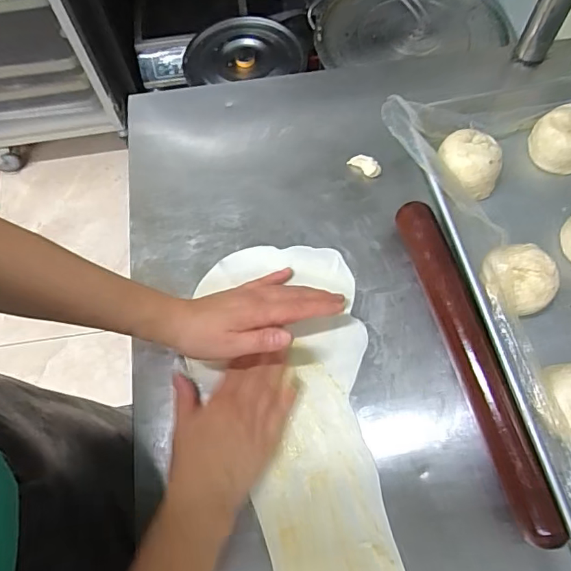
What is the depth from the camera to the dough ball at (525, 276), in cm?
47.2
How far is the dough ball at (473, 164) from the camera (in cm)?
52.3
